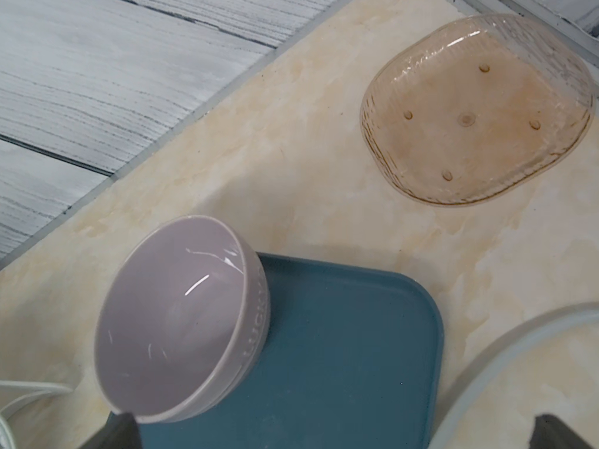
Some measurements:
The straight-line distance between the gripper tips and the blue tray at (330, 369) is 6.1 inches.
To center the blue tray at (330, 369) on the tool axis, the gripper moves 0.2 inches to the left and 4.4 inches down.
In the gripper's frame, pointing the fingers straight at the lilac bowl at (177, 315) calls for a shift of 4.5 inches to the left and 4.3 inches down.
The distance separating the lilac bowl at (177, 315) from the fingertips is 8.5 inches.
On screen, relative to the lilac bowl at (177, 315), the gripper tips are lower.
